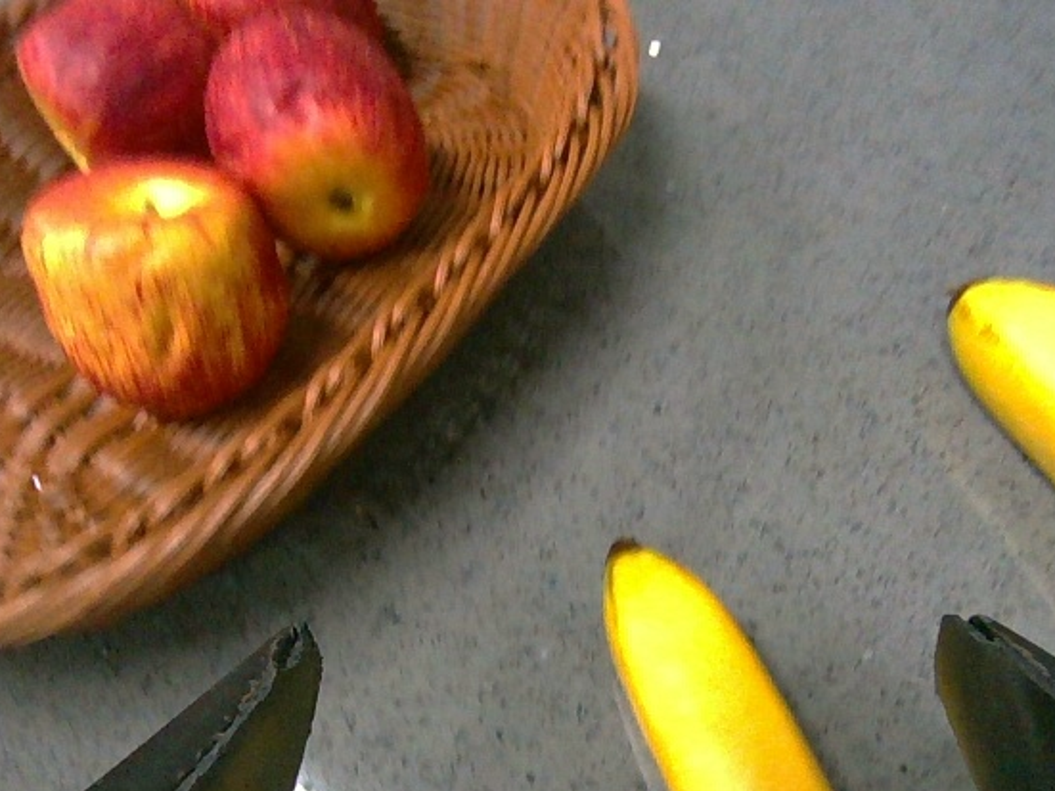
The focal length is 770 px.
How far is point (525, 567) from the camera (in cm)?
22.4
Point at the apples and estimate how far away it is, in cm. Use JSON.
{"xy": [156, 280], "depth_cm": 19.7}
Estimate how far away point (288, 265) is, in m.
0.274
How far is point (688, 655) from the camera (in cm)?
17.4
